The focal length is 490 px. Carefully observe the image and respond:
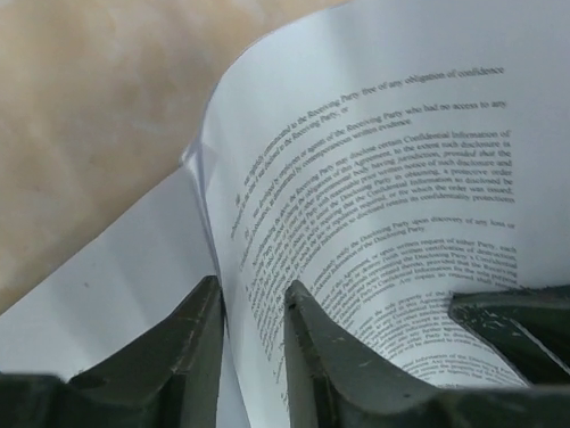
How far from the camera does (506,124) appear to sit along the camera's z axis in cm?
20.8

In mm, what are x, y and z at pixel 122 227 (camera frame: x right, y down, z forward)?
(-69, 6, 203)

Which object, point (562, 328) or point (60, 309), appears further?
point (562, 328)

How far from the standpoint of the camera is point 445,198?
0.756 ft

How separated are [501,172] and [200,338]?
16.9 cm

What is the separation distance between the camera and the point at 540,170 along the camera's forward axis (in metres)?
0.21

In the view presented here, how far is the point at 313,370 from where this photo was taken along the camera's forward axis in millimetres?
83

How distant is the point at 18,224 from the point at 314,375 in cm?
14.2

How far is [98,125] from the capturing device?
0.20 meters

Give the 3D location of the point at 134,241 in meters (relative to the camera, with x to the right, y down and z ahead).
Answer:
(-0.065, 0.012, 0.207)

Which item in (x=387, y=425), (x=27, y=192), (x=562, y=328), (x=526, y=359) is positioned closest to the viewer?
(x=387, y=425)

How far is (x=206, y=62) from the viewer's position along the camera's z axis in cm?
23.9

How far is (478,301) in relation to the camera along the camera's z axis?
9.56 inches

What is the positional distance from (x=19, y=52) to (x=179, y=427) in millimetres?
168

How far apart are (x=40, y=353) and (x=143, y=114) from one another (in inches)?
4.23

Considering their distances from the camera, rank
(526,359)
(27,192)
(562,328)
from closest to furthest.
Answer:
(27,192), (562,328), (526,359)

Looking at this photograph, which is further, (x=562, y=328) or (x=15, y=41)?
(x=562, y=328)

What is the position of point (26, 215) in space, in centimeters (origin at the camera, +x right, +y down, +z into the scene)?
(-9.7, 0.1, 17.8)

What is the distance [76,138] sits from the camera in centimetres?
19.3

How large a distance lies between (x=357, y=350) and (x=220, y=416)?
161mm

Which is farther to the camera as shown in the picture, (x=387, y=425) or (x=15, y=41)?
(x=15, y=41)

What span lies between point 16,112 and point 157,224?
72mm

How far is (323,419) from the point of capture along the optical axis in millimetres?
70
